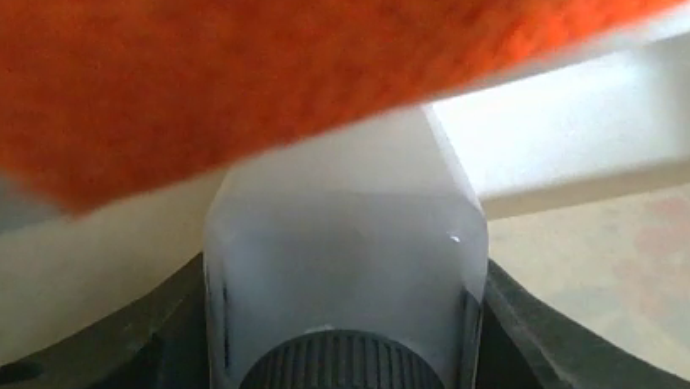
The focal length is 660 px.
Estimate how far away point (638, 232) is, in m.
0.280
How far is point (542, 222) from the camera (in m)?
0.276
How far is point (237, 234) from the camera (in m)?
0.107
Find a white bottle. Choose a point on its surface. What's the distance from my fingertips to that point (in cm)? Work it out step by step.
Where the fingertips would meet: pixel (339, 255), depth ≈ 14.9 cm
White bottle: pixel (345, 239), depth ≈ 10.8 cm
Ahead = object depth − fingertip depth = 10.8 − 14.9 = -4.1 cm
Right of the fingertips ≈ 0.2 cm
Down from the fingertips ≈ -0.8 cm
Total distance = √(ahead² + right² + down²) = √((-4.1)² + 0.2² + (-0.8)²) = 4.2 cm
